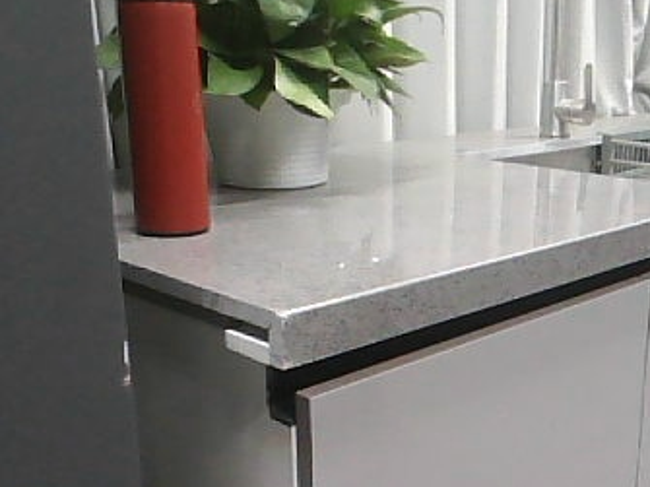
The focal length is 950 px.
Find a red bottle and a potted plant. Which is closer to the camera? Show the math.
Red bottle: at (163, 97), depth ~ 83.1 cm
Potted plant: at (274, 43), depth ~ 100.9 cm
Comparison: 83.1 < 100.9
Answer: red bottle
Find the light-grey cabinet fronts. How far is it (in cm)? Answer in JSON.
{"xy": [606, 470], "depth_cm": 102.7}
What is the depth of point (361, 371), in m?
0.73
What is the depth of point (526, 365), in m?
0.88
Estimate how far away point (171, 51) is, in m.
0.82
